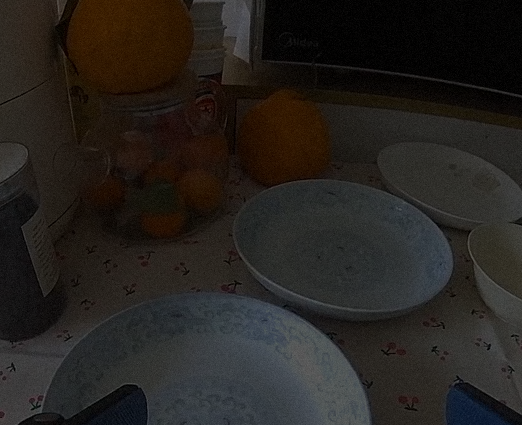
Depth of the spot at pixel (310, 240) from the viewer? 0.387m
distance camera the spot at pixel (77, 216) 0.407m
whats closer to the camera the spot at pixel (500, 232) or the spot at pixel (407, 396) the spot at pixel (407, 396)
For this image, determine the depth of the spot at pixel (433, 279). 0.334m
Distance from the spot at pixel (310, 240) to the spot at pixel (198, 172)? 0.111m
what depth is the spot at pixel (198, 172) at 0.388m
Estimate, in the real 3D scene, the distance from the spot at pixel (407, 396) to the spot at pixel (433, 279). 0.105m
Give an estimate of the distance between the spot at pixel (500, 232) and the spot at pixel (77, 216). 0.381m
